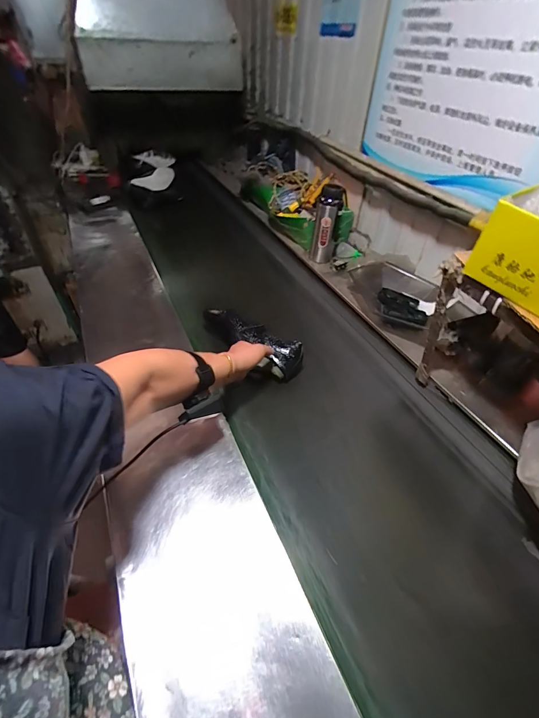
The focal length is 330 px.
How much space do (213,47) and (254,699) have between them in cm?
189.0

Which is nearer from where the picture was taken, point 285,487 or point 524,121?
point 285,487

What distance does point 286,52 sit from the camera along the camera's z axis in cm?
138.7

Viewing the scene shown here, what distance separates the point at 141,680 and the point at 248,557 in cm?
17.5

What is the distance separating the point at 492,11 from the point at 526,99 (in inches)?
7.56

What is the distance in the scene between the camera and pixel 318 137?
1.270 m

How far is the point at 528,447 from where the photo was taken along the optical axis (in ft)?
1.826

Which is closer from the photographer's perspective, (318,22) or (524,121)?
(524,121)

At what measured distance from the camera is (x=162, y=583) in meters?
0.437

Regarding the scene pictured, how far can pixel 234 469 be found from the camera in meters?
0.541

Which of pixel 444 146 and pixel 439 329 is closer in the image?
pixel 439 329

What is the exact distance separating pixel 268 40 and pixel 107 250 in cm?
132.9

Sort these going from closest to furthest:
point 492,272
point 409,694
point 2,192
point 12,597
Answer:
1. point 12,597
2. point 409,694
3. point 492,272
4. point 2,192

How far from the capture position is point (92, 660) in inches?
13.98

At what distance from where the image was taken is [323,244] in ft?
3.598

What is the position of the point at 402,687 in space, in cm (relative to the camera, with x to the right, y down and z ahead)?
(16.7, 41.3, 39.9)

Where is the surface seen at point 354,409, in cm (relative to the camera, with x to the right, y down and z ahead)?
(19.7, 11.8, 75.9)

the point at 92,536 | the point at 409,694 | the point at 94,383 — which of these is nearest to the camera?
the point at 94,383

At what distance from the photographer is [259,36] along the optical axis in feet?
5.108

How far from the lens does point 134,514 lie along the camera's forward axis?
0.490 m

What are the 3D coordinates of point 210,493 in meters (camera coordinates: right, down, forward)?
(-0.094, 0.217, 0.518)

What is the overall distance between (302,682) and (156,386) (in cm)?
39.0

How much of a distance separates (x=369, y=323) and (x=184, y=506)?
2.205 feet
